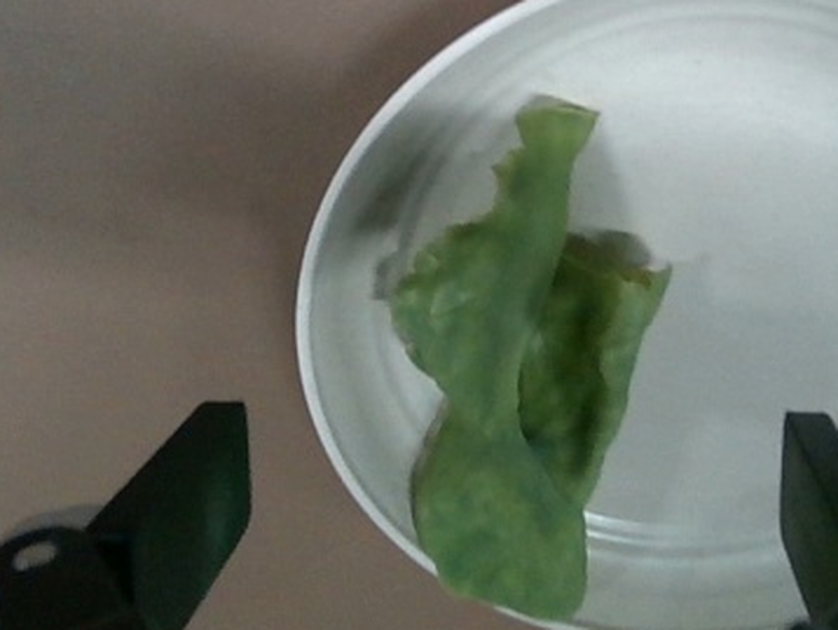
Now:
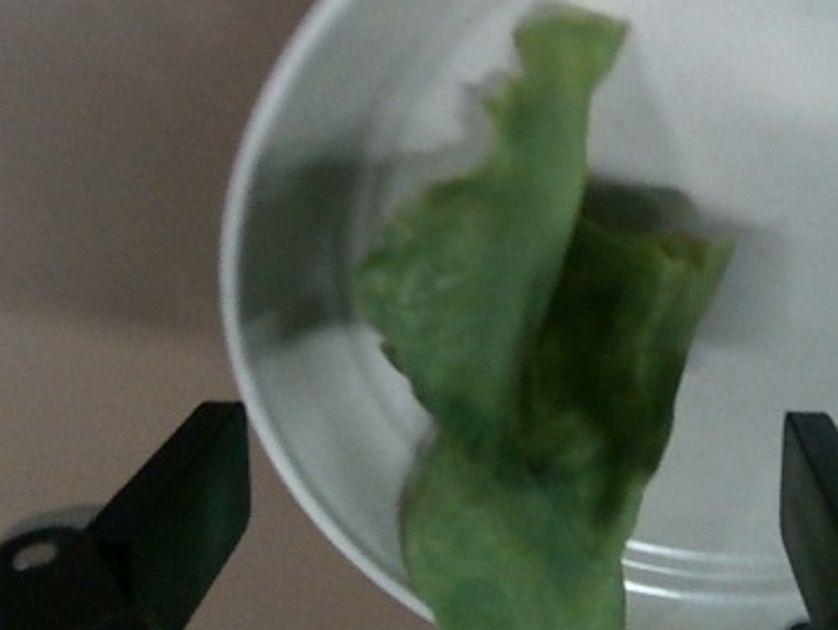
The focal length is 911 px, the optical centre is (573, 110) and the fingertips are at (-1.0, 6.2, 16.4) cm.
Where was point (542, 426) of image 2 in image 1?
[532, 404]
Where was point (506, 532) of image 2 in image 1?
[502, 488]
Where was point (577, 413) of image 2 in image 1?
[557, 394]
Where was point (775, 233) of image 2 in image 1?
[702, 264]
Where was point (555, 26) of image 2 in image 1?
[547, 115]
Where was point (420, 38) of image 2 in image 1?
[448, 121]
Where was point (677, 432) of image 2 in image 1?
[630, 409]
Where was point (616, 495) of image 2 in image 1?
[585, 455]
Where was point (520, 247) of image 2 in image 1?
[520, 272]
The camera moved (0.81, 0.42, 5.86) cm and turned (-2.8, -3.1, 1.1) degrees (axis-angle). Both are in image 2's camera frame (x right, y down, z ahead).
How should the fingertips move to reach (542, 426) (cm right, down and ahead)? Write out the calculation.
Same point in image 1: (532, 404)
Lens distortion: small
With the camera's turn undone = (532, 404) rotated by (2.8, 3.1, -1.1) degrees = (587, 356)
Disparity in y = 356 - 426 = -70 px
Pixels from centre = 356 - 110 = 246 px
Depth = (focal length * move down - pixels from centre * move ahead) / disparity = (911 * 0.42 - 246 * 5.86) / (-70) = (382.62 - 1441.56) / (-70) = -1058.94 / (-70) = 15.1 cm
Right of the camera = (x - centre x) * depth / focal length = (542 - 573) * 15.1 / 911 = -0.5 cm
Down from the camera = (y - centre y) * depth / focal length = (426 - 110) * 15.1 / 911 = 5.2 cm
Offset = (right, down, depth) - fingertips = (-0.5, 5.2, 15.1) - (-1.0, 6.2, 16.4) = (0.5, -1.0, -1.3) cm
Is that point where the fingertips would close? maybe
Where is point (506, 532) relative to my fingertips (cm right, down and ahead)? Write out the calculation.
Same point in image 1: (502, 488)
Lens distortion: small
With the camera's turn undone = (502, 488) rotated by (2.8, 3.1, -1.1) degrees = (559, 437)
Disparity in y = 437 - 532 = -95 px
Pixels from centre = 437 - 110 = 327 px
Depth = (focal length * move down - pixels from centre * move ahead) / disparity = (911 * 0.42 - 327 * 5.86) / (-95) = (382.62 - 1916.22) / (-95) = -1533.6 / (-95) = 16.1 cm
Right of the camera = (x - centre x) * depth / focal length = (506 - 573) * 16.1 / 911 = -1.2 cm
Down from the camera = (y - centre y) * depth / focal length = (532 - 110) * 16.1 / 911 = 7.5 cm
Offset = (right, down, depth) - fingertips = (-1.2, 7.5, 16.1) - (-1.0, 6.2, 16.4) = (-0.2, 1.3, -0.3) cm
Is that point where the fingertips would close? maybe
